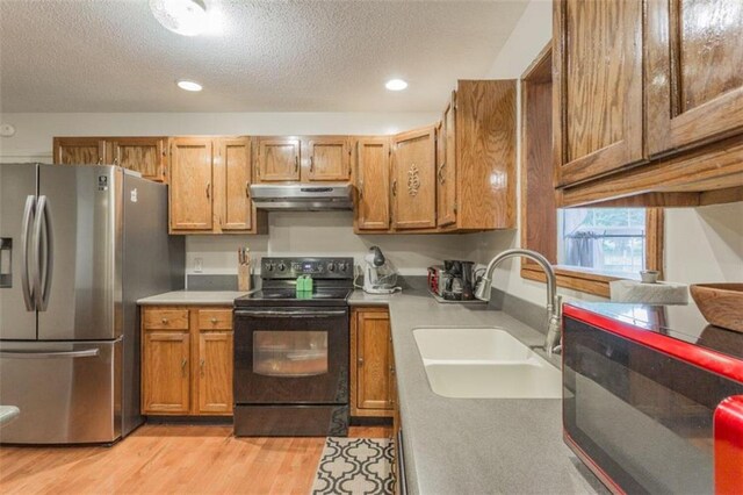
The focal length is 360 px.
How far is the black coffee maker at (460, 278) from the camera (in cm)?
238.1
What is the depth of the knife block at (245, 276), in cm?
297.5
